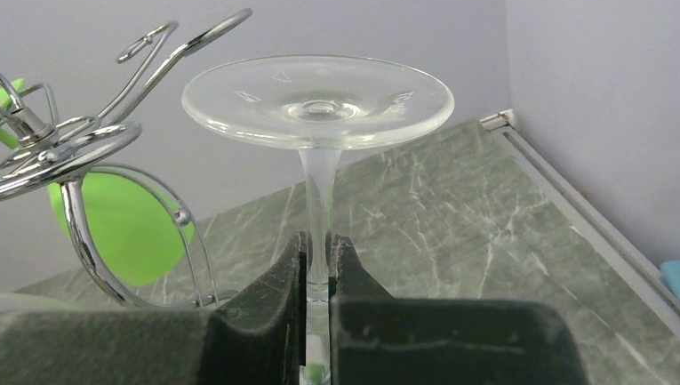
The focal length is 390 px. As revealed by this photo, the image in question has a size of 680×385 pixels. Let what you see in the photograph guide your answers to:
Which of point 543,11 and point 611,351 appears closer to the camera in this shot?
point 611,351

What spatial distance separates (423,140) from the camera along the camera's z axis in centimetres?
64.4

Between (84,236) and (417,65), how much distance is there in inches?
19.51

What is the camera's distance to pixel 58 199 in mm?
278

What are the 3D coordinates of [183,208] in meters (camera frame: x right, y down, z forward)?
(-0.118, 0.012, 0.289)

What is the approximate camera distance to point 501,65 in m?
0.593

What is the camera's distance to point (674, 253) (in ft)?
1.239

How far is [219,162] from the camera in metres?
0.627

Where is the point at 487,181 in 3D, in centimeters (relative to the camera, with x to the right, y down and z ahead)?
(20.1, -1.4, 52.4)

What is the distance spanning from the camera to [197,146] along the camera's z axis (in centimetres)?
60.6

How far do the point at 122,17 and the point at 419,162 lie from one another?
0.448m

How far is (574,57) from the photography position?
1.392 feet

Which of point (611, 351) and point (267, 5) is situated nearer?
point (611, 351)

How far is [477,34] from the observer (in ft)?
1.831

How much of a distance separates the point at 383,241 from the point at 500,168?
0.637ft

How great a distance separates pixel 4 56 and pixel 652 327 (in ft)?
2.545

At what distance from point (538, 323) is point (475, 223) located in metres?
0.472

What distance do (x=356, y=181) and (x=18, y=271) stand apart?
64.5 centimetres

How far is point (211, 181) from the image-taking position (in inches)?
25.52

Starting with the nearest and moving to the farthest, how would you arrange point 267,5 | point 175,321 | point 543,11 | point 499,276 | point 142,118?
point 175,321 < point 499,276 < point 543,11 < point 267,5 < point 142,118

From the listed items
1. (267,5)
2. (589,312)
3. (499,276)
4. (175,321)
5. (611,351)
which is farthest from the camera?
(267,5)

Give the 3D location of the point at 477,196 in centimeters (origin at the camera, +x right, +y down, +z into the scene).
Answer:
(18.3, 0.6, 51.0)

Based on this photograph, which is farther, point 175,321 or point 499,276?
point 499,276
